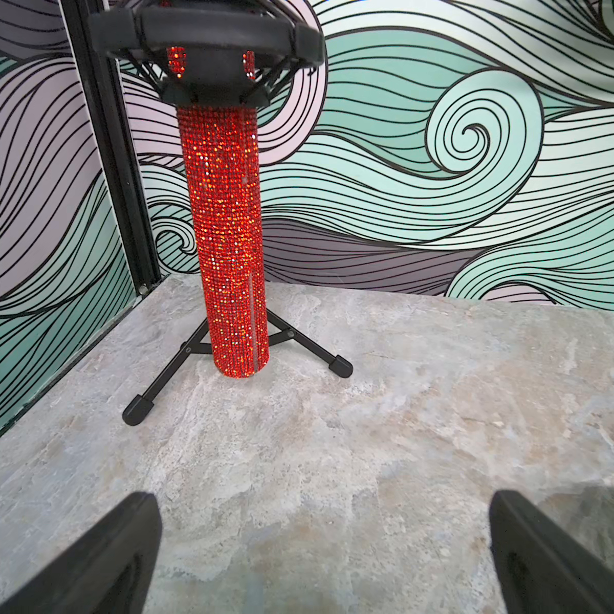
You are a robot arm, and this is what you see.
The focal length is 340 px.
The sideways and vertical offset from the gripper's axis to the red microphone seen at (x=228, y=239) is 6 centimetres left and 3 centimetres up.
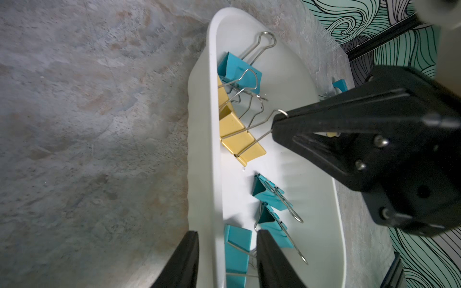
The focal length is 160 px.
The sideways and vertical offset from the gripper's axis to the teal clip seen at (x=238, y=249) is 1 centimetre right and 5 centimetres down.
